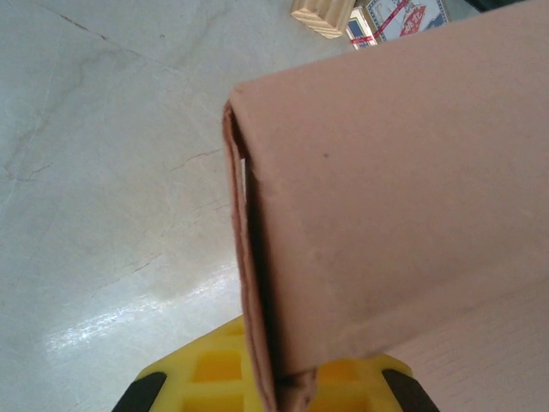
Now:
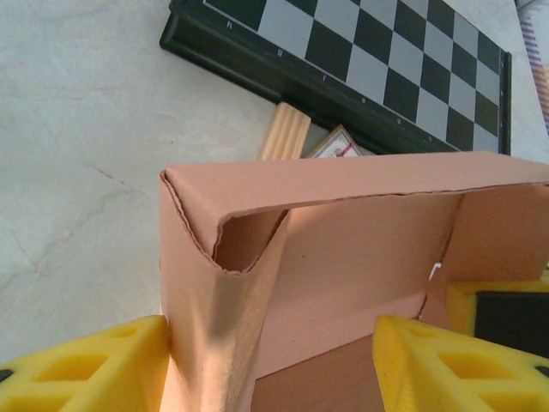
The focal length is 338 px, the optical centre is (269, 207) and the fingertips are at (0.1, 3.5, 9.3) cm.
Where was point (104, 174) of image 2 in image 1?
[70, 22]
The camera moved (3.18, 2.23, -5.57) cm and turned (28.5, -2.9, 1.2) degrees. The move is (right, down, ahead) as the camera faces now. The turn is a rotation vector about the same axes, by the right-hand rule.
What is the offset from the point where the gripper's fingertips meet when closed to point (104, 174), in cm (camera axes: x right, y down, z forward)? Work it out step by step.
In image 1: (70, 22)
Lens distortion: small
Corrected for the turn = (70, 22) rotated by (-28.5, 2.9, -1.2) degrees = (113, 211)
Parallax in y = 211 − 174 = 37 px
Pixels from centre = 211 − 207 = 4 px
Depth = (focal length × move down − pixels from centre × move ahead) / parallax = (338 × 2.23 − 4 × (-5.57)) / 37 = (753.74 − (-22.28)) / 37 = 776.02 / 37 = 21.0 cm
Right of the camera ≈ -10.4 cm
Down from the camera ≈ -2.0 cm
Offset = (right, down, depth) − fingertips = (-10.4, -2.0, 21.0) − (0.1, 3.5, 9.3) = (-10.5, -5.5, 11.7) cm
Between the fingers? no
